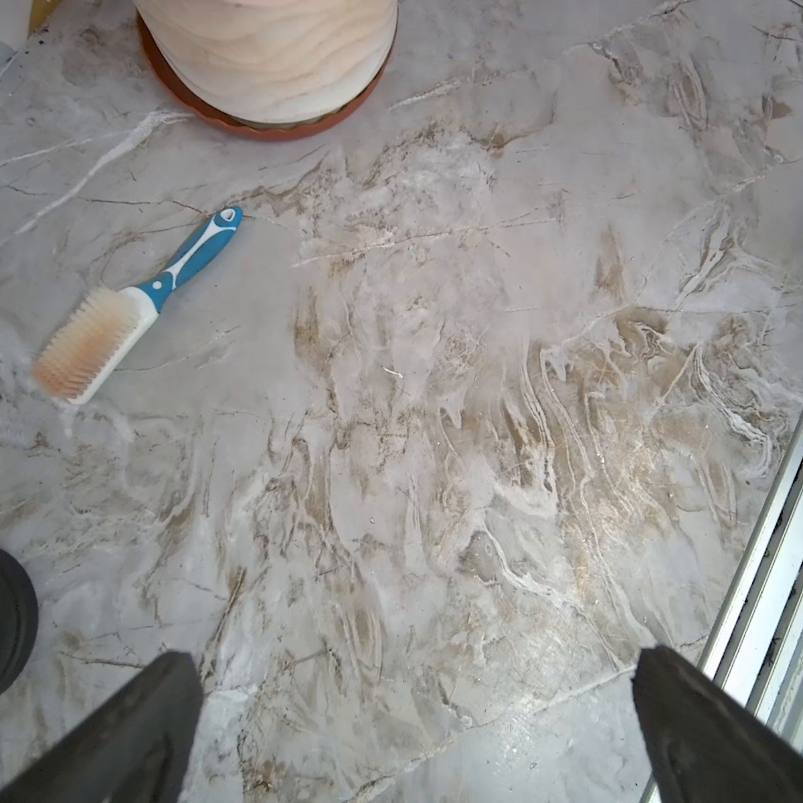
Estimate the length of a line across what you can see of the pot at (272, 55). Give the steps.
Physical size ~ 16.7 cm
Opposite edges: (167, 62), (383, 62)
Size in the image = 383 - 167 = 216 px
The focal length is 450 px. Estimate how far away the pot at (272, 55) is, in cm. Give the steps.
Distance = focal length * physical size / size in the image = 450 * 16.7 / 216 = 34.8 cm
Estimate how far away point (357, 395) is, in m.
0.359
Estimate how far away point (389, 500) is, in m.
0.348
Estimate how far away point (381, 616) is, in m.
0.335
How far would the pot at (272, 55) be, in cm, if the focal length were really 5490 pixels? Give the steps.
Distance = focal length * physical size / size in the image = 5490 * 16.7 / 216 = 424.5 cm
